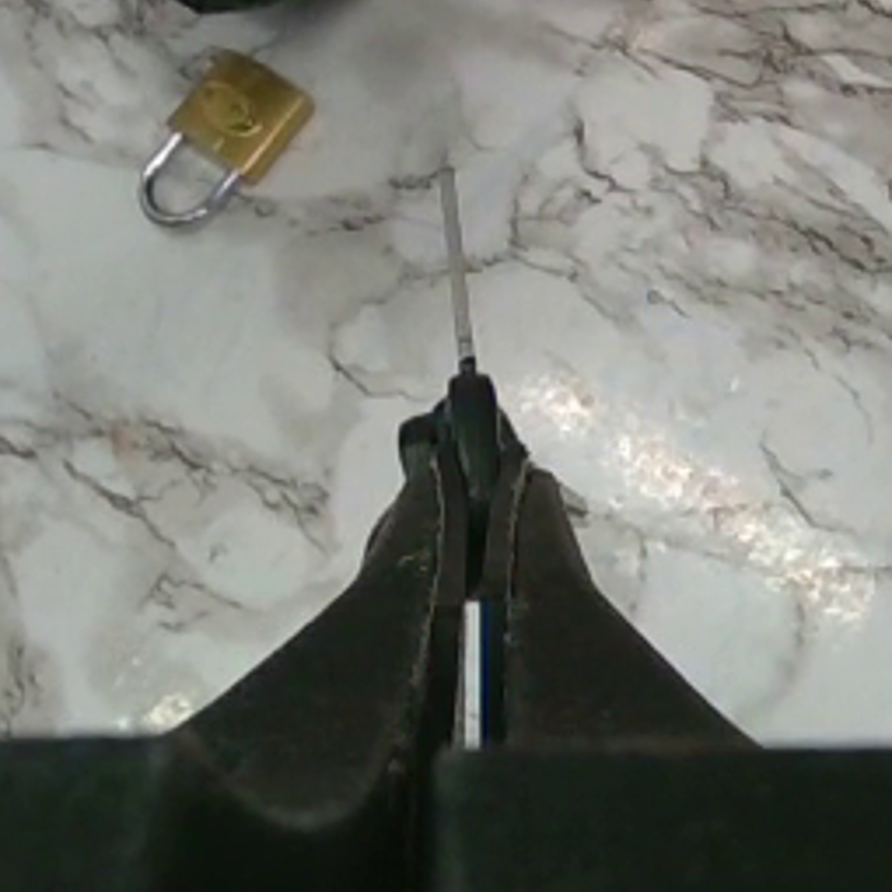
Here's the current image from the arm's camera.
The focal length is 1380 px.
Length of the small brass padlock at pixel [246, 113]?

2.3 inches

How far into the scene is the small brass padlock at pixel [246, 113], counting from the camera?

16.4 inches

